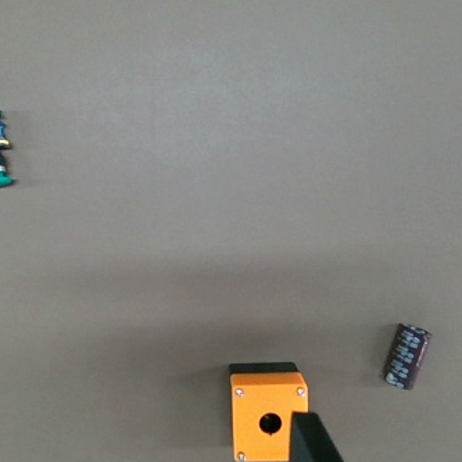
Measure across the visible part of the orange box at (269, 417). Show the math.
Physical size ≈ 9.6 cm
Opposite edges: (267, 362), (271, 461)
Size in pixels = √((271 - 267)² + (461 - 362)²) = 99 px
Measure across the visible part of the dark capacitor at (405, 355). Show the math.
Physical size ≈ 6.4 cm
Opposite edges: (395, 385), (416, 326)
Size in pixels = √((416 - 395)² + (385 - 326)²) = 63 px
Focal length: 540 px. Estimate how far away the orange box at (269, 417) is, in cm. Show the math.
Depth = focal length · physical size / size in pixels = 540 · 9.6 / 99 = 52.4 cm
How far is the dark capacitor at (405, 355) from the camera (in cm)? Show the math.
Depth = focal length · physical size / size in pixels = 540 · 6.4 / 63 = 54.9 cm
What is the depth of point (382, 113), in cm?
54.3
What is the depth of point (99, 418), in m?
0.59
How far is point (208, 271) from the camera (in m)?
0.57
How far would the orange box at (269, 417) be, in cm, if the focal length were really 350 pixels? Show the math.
Depth = focal length · physical size / size in pixels = 350 · 9.6 / 99 = 33.9 cm
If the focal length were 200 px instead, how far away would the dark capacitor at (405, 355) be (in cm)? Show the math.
Depth = focal length · physical size / size in pixels = 200 · 6.4 / 63 = 20.3 cm
